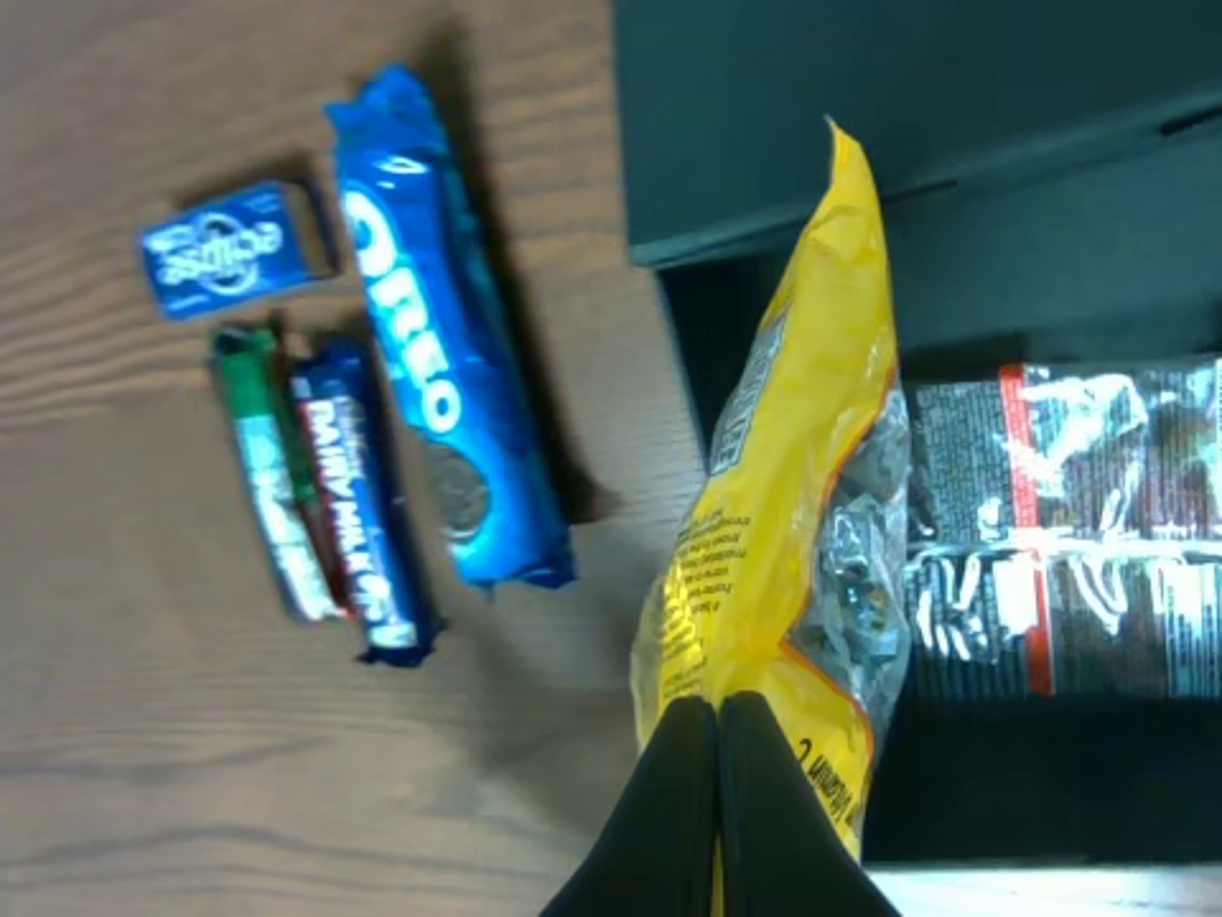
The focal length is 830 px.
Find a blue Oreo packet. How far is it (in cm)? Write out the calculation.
Position in the image: (411, 217)
Edges: (370, 84), (515, 580)
Size in pixels = √((515 - 370)² + (580 - 84)²) = 517 px
Actual size ≈ 17.3 cm
Distance from the camera = focal length · actual size / size in pixels = 830 · 17.3 / 517 = 27.8 cm
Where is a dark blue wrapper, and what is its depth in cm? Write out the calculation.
Position in the image: (337, 393)
Edges: (324, 350), (407, 665)
Size in pixels = √((407 - 324)² + (665 - 350)²) = 326 px
Actual size ≈ 13.5 cm
Distance from the camera = focal length · actual size / size in pixels = 830 · 13.5 / 326 = 34.4 cm
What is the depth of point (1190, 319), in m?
0.243
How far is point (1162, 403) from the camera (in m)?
0.236
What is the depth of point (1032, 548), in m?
0.259
